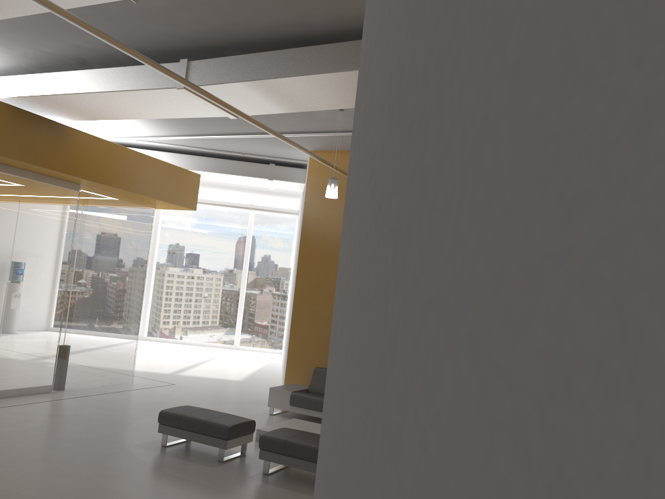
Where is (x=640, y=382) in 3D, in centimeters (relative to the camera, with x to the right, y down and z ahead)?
(19, 8, 37)

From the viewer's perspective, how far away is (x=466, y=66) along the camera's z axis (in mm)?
855

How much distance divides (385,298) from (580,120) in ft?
2.77

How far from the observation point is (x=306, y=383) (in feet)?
33.6

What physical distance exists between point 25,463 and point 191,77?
4261 mm

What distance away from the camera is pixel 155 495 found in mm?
5357

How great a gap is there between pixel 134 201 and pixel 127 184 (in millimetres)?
887

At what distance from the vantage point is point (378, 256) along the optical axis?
1.46 m

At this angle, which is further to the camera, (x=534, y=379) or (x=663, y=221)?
(x=534, y=379)

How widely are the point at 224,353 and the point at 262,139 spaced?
8.57 metres

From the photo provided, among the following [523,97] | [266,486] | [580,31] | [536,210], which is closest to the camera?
[580,31]

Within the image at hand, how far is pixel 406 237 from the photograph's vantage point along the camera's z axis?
1.15 m

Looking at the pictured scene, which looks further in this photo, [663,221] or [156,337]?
[156,337]

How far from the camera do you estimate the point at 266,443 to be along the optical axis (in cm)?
629

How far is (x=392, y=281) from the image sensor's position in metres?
1.24

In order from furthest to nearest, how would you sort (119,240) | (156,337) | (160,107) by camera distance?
(156,337) > (119,240) > (160,107)

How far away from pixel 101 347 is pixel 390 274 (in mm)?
9839

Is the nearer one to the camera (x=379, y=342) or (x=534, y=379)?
(x=534, y=379)

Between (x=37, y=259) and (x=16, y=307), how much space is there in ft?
2.48

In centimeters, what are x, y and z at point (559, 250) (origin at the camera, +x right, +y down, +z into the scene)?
(19, 0, 50)

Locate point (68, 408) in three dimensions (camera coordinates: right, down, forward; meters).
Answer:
(-3.69, 2.22, 8.31)

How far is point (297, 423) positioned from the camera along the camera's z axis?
827 cm

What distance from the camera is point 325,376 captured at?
381 inches
